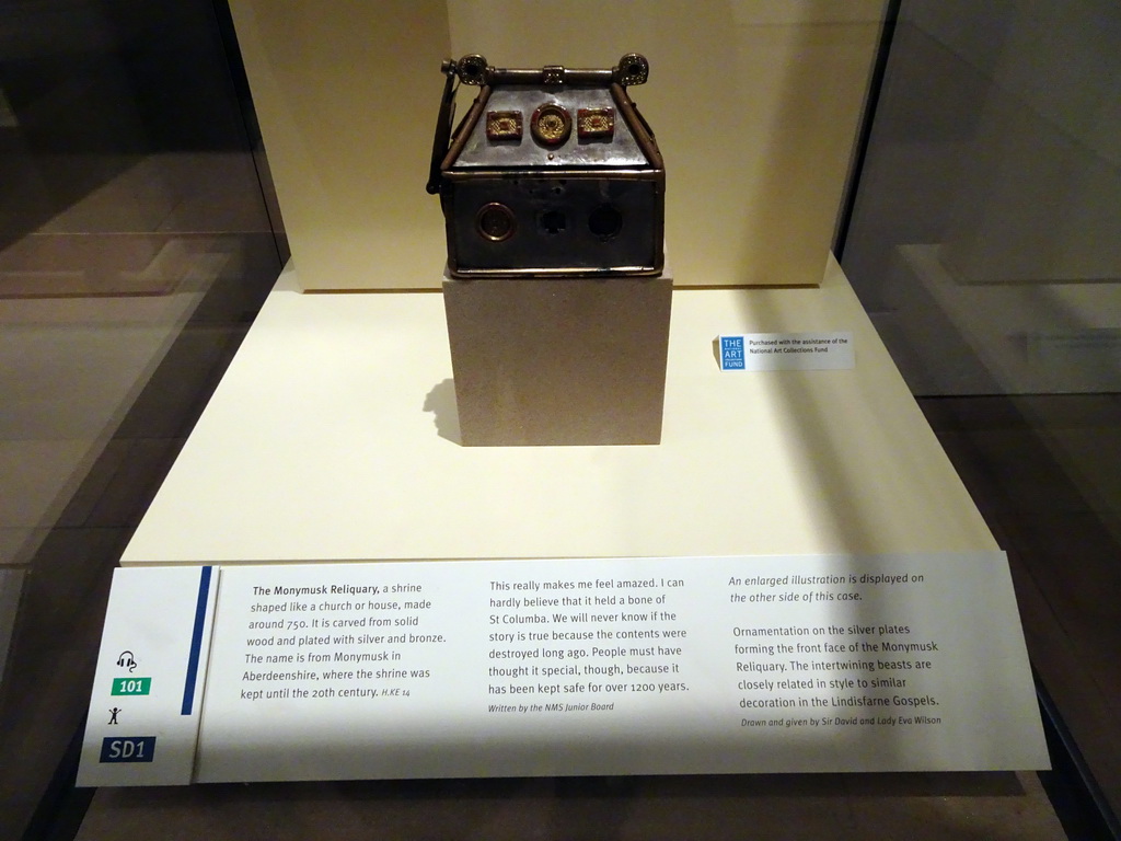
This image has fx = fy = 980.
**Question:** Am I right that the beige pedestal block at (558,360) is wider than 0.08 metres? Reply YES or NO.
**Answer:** YES.

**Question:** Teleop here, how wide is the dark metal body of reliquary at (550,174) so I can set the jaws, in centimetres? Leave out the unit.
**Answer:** 11.6

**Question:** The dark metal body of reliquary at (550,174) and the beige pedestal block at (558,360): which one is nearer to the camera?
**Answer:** dark metal body of reliquary

